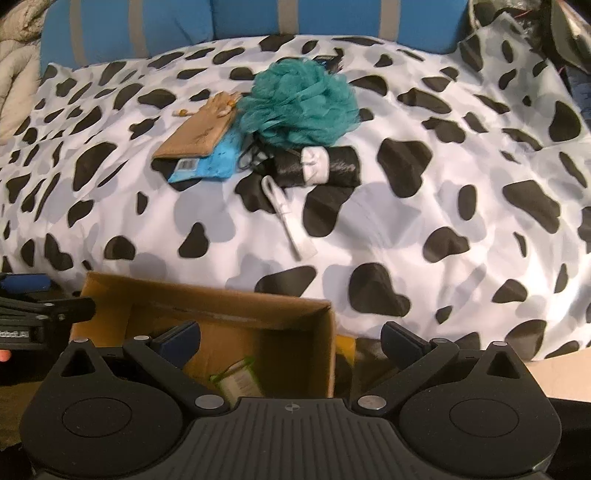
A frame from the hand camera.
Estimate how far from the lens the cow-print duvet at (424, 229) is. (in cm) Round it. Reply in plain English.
Measured from the camera, the cow-print duvet at (424, 229) is 25 centimetres away.
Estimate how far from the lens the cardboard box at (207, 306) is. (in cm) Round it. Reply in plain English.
Measured from the camera, the cardboard box at (207, 306) is 26 centimetres away.
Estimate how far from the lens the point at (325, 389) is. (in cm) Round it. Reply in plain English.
Measured from the camera, the point at (325, 389) is 19 centimetres away.
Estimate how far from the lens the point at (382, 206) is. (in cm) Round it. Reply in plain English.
Measured from the camera, the point at (382, 206) is 27 centimetres away.
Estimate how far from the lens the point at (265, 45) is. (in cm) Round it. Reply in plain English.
Measured from the camera, the point at (265, 45) is 48 centimetres away.
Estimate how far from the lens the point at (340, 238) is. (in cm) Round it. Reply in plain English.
Measured from the camera, the point at (340, 238) is 27 centimetres away.
